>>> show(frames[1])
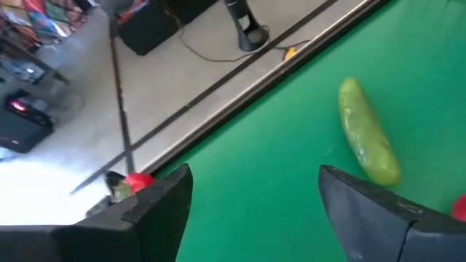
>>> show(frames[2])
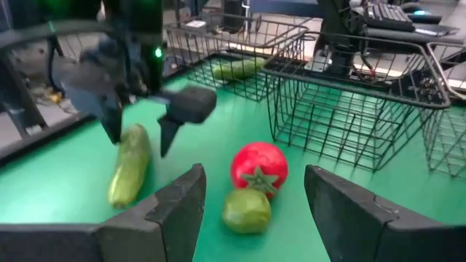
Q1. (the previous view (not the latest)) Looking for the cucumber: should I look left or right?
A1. Right

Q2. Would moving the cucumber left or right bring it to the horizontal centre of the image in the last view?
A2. Right

